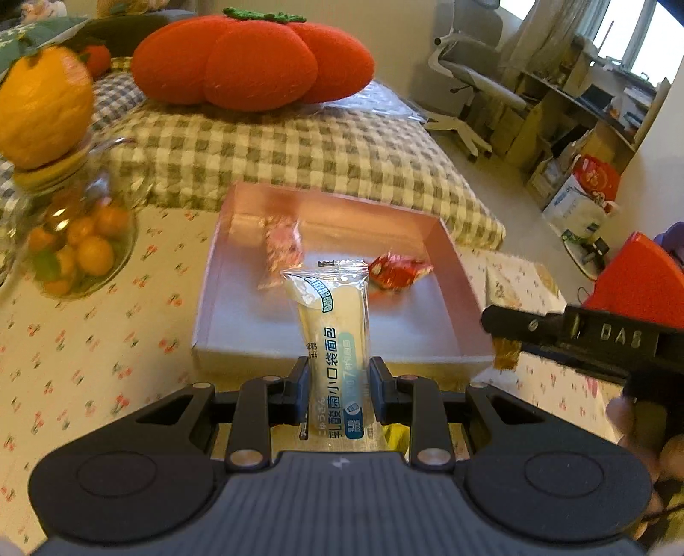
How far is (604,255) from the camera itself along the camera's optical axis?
110.3 centimetres

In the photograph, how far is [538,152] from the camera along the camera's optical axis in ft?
5.195

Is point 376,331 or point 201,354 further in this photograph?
point 376,331

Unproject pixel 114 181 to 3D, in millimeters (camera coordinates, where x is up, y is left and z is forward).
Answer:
(93, 190, 210)

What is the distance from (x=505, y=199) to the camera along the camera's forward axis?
1.316 metres

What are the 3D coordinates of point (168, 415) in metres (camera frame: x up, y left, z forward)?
(-0.036, 0.049, 0.077)

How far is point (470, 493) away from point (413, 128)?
20.14 inches

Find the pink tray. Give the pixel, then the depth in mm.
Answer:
(446, 278), 311 mm

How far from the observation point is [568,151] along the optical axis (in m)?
1.160

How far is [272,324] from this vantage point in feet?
0.790

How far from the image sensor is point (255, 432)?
0.226 ft

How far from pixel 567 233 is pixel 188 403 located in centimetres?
163.3

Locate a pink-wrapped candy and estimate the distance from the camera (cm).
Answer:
(280, 248), 25.8 cm

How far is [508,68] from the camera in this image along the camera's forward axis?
1.372m

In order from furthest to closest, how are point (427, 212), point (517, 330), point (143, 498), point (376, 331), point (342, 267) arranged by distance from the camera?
1. point (427, 212)
2. point (376, 331)
3. point (517, 330)
4. point (342, 267)
5. point (143, 498)

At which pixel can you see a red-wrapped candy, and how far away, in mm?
[398, 270], 279 mm

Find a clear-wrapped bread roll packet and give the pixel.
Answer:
(331, 338)

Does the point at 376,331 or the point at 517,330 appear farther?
the point at 376,331

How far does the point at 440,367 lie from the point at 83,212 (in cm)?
30.3

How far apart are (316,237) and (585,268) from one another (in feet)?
4.610

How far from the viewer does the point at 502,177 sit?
1484 millimetres
